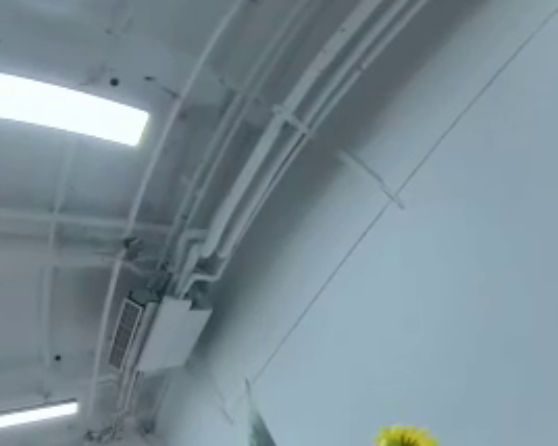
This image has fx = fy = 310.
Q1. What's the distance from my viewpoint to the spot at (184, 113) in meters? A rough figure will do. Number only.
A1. 2.5

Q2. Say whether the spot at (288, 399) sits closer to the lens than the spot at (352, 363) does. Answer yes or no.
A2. no

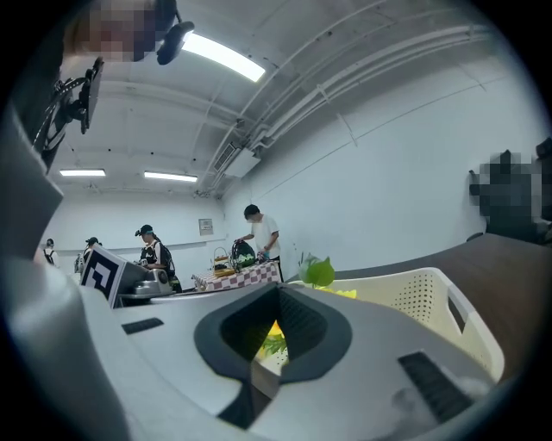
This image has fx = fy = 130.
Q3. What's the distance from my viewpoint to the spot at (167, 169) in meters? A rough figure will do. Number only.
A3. 2.7

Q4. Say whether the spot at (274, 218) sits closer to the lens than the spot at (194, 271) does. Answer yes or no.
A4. yes

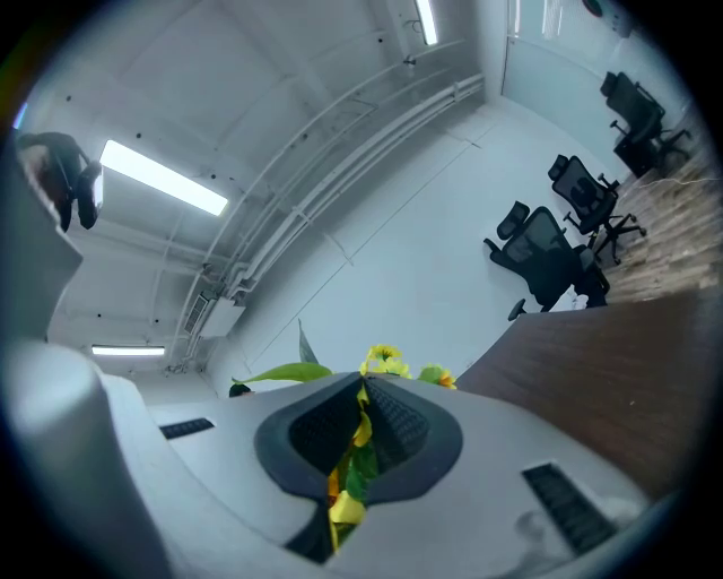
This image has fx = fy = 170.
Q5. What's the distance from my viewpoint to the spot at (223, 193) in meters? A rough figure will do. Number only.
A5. 1.6

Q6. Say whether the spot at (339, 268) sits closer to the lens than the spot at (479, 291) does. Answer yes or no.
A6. no

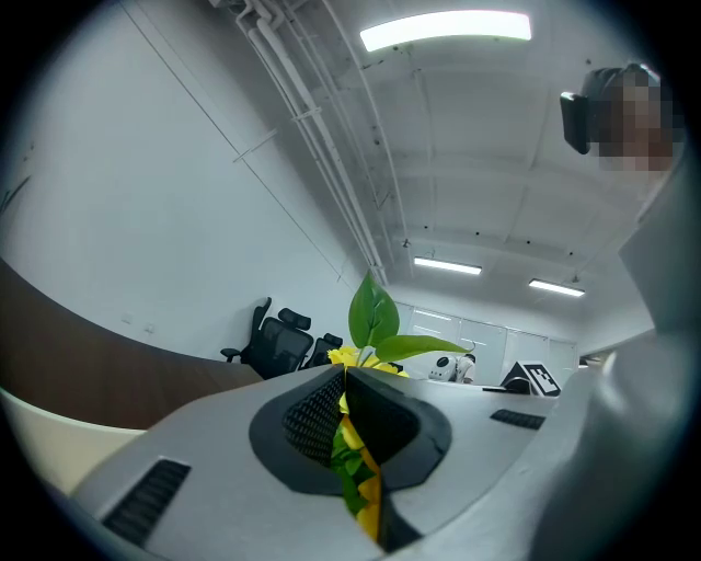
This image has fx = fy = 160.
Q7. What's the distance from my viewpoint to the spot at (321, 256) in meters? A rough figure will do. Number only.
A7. 2.6

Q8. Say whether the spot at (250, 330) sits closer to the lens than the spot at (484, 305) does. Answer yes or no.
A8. yes

